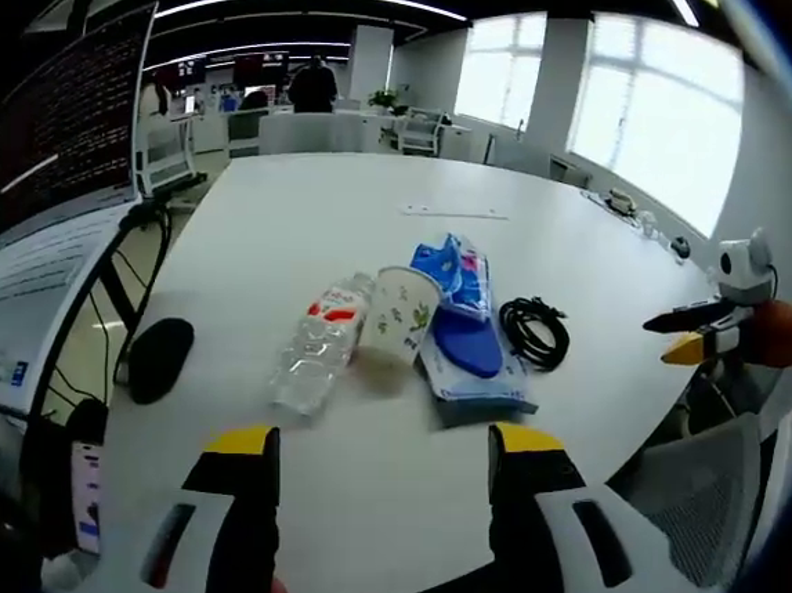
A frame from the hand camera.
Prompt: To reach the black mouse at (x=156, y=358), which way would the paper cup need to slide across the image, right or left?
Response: left

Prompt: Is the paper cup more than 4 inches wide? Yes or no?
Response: No.

